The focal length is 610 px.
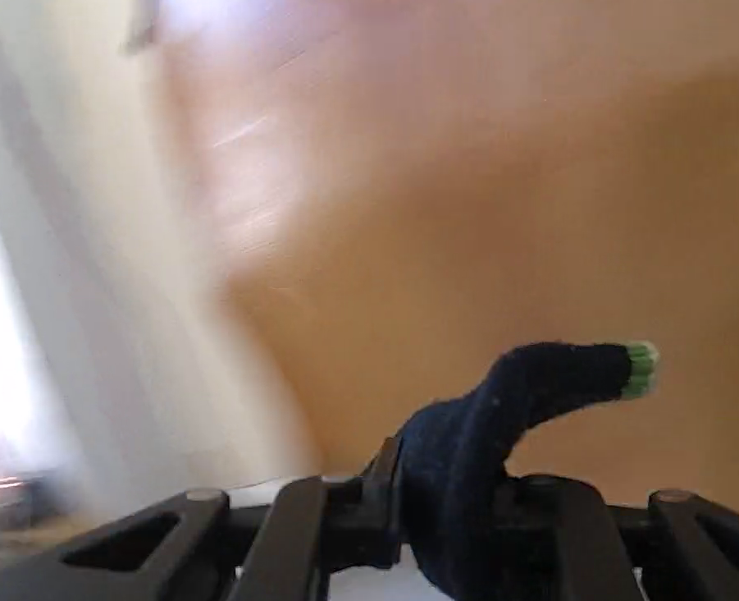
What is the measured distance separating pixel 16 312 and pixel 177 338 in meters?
0.239

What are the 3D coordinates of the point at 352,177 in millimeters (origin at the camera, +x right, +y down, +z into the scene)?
(-12, -78, 383)

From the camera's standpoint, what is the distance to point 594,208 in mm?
304

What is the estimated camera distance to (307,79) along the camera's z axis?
0.374m

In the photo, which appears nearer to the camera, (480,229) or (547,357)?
(547,357)

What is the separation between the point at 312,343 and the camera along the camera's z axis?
1.510ft

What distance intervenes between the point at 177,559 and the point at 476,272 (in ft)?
1.010

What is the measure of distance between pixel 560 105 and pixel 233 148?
241 mm

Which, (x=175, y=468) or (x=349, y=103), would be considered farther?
(x=175, y=468)

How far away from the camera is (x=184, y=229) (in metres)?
0.495

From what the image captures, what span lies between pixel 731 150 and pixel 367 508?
260 millimetres

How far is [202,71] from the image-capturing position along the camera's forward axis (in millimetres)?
424

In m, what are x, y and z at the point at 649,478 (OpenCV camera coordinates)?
(0.170, 0.110, 0.335)

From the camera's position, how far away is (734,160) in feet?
0.829

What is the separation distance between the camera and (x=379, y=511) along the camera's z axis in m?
0.091

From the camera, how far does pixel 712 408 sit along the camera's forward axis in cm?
30.0

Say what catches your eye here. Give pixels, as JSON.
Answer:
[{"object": "dark sock", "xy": [475, 438]}]

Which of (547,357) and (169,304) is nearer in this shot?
(547,357)
